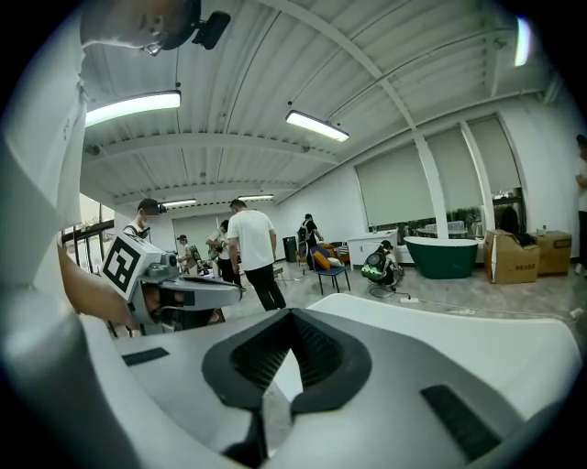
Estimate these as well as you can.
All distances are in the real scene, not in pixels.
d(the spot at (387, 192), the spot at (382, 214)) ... 51 centimetres
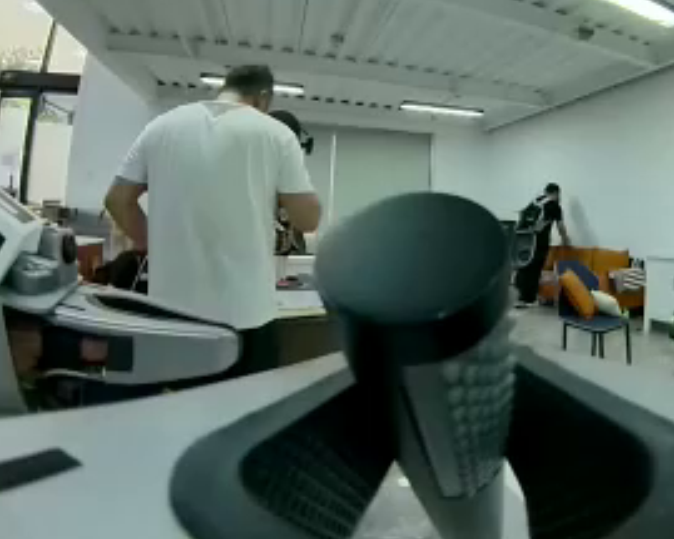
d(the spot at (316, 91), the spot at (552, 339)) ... 386 centimetres
